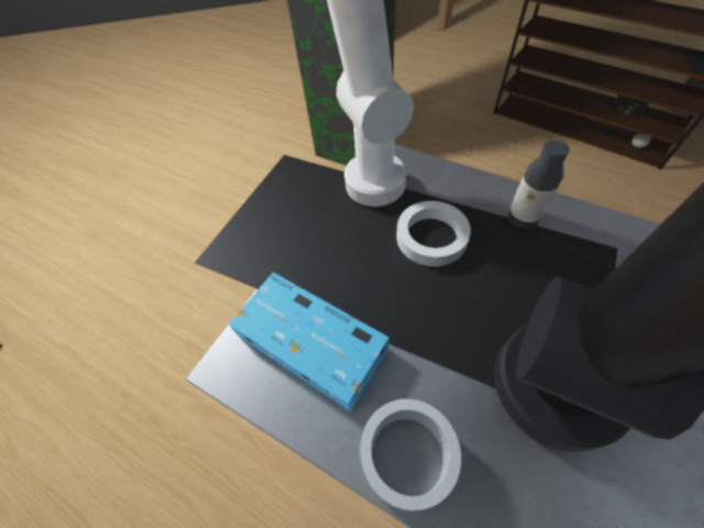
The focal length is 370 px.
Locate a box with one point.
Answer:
(311, 339)

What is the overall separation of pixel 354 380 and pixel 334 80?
141.6cm

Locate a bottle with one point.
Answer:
[539,185]

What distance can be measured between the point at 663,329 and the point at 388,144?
399 mm

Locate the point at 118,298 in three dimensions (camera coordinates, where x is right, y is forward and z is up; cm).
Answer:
(-96.9, 153.0, -14.4)

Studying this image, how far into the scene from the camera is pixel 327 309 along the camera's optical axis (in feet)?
1.524

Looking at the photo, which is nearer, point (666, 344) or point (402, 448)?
point (666, 344)

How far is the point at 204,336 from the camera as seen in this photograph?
4.625 feet

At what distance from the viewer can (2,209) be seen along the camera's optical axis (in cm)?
187.7

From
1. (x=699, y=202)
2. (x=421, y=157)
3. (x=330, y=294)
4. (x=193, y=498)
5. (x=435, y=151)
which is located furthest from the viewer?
(x=435, y=151)

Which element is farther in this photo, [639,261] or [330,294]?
[330,294]

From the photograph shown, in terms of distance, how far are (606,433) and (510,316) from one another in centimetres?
15.9

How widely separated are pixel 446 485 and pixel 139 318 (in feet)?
4.812

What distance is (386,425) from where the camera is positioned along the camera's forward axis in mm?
418

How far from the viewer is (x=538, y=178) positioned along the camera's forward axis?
1.588 feet

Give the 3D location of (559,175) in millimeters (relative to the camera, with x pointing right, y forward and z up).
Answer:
(268, 478, 115)

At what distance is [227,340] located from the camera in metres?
0.489

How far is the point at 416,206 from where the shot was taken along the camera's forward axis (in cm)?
56.5

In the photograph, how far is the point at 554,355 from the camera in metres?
0.306
